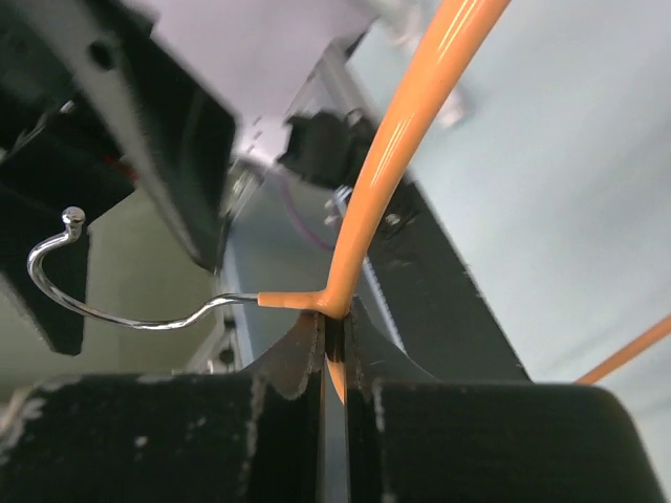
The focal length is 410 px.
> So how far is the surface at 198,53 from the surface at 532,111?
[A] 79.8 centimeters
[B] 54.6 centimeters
B
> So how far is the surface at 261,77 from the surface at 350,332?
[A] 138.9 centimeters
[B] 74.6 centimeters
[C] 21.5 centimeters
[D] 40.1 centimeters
B
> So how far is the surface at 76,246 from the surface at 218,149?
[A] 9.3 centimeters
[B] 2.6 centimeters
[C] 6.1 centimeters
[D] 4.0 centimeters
A
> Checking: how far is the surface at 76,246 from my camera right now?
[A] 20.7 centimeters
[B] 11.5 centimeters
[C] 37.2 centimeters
A
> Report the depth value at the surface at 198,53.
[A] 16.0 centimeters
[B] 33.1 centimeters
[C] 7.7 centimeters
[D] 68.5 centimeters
D
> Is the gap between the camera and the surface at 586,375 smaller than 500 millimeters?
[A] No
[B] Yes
B
